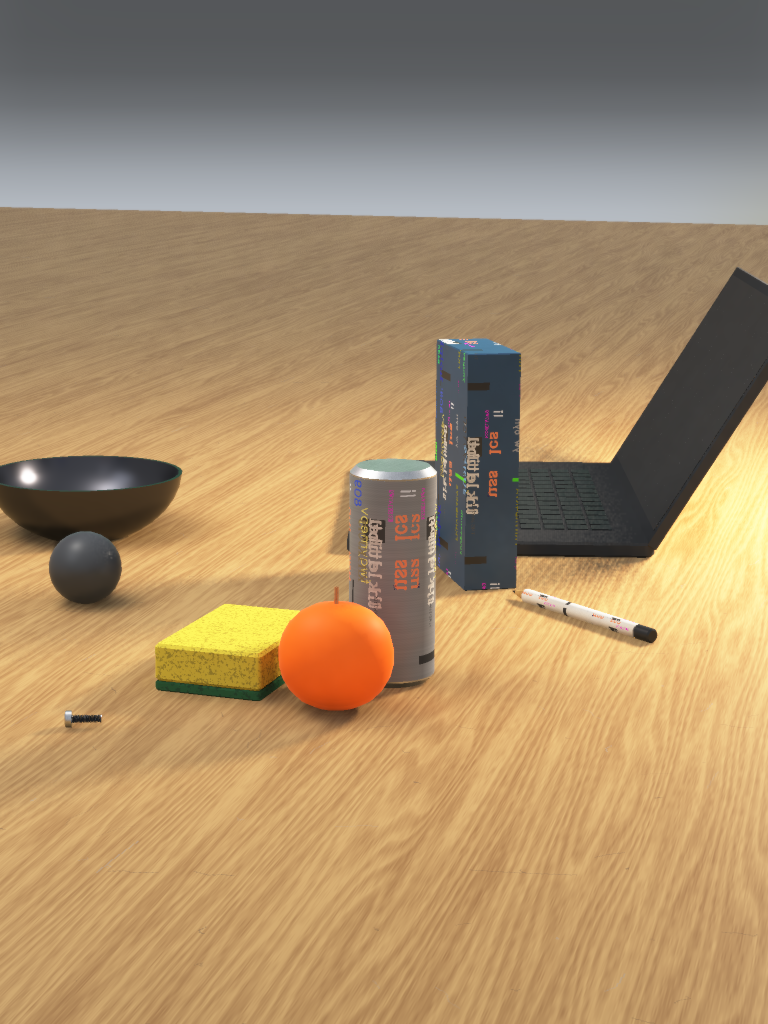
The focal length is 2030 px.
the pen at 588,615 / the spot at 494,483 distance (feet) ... 0.4
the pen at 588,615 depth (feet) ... 4.6
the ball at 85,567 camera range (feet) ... 4.6
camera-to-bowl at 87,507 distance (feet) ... 5.2
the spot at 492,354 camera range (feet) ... 4.8
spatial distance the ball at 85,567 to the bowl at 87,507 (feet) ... 0.6
